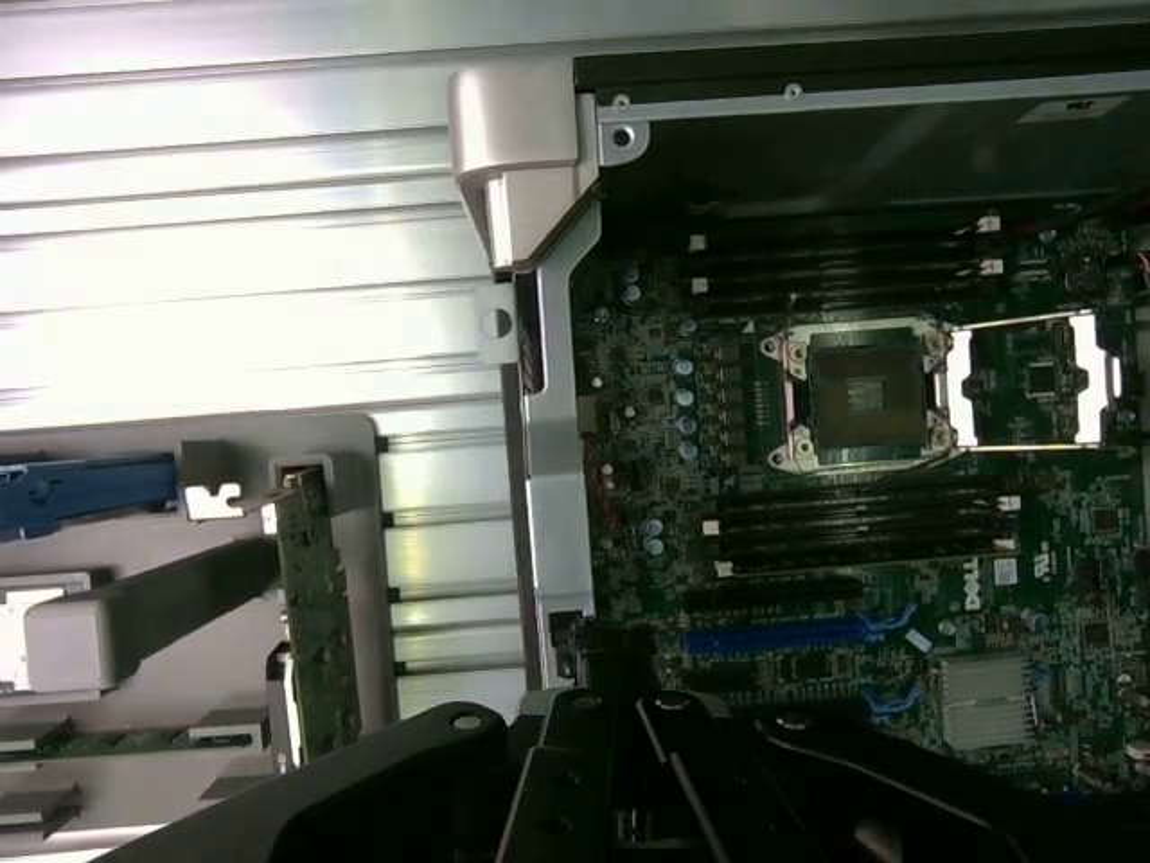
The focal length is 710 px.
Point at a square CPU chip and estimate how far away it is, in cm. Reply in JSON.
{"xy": [868, 387], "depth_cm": 35.2}
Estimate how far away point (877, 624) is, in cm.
34.5
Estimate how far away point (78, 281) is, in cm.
36.7
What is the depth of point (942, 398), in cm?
34.8
